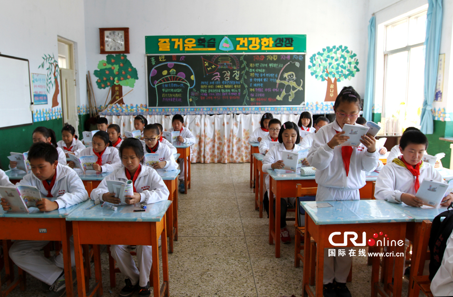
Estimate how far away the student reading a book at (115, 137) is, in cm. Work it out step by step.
Edges: (111, 123), (117, 149)
Actual size ≈ 33.8 cm
Size in the image = sqrt((117 - 111)^2 + (149 - 123)^2) = 27 px
Focal length ≈ 320 px
Depth = focal length * actual size / size in the image = 320 * 33.8 / 27 = 400.6 cm
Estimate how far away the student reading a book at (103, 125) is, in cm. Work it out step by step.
Edges: (102, 117), (102, 130)
Actual size ≈ 21.8 cm
Size in the image = 130 - 117 = 13 px
Depth = focal length * actual size / size in the image = 320 * 21.8 / 13 = 536.6 cm
